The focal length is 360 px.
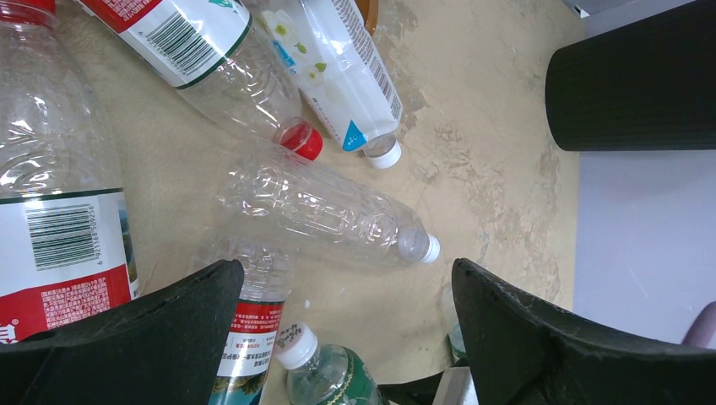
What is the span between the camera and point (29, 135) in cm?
14.9

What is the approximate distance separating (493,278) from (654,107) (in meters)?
0.55

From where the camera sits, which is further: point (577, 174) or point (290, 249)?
point (577, 174)

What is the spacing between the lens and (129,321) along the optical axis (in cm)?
8.3

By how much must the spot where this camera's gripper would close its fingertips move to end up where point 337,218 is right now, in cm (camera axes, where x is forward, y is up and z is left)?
(10.2, 1.5, 1.0)

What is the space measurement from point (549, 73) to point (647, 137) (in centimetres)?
17.8

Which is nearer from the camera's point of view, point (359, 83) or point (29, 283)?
point (29, 283)

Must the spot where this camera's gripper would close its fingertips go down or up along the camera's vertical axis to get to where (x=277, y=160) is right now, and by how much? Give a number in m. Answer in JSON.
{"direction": "up", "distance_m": 0.052}

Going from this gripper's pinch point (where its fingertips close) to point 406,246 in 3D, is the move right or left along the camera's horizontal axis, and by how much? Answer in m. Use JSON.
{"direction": "right", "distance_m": 0.043}

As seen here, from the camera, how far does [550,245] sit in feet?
2.09

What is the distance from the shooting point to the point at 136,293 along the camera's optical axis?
184mm

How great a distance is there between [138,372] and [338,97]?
0.21 metres

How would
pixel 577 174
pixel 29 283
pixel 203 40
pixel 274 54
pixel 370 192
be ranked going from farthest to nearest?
pixel 577 174 → pixel 370 192 → pixel 274 54 → pixel 203 40 → pixel 29 283

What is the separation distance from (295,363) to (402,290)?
16.1 cm

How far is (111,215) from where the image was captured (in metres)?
0.17

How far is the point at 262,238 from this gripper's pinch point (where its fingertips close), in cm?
9.3

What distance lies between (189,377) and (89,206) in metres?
0.10

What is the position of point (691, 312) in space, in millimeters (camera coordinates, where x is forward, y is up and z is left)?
(611, -180, -557)

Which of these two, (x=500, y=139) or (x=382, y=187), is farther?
(x=500, y=139)

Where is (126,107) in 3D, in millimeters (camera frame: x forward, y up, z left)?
(218, 60, 143)

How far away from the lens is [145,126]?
0.738 ft

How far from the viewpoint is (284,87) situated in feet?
0.76

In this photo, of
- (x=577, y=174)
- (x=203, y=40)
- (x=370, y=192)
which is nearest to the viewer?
(x=203, y=40)

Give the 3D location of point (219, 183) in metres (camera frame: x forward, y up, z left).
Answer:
(0.256, 0.016, 0.101)

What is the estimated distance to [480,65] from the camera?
18.58 inches

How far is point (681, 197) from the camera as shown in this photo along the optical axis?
2.057ft

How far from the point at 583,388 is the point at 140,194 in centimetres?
24.3
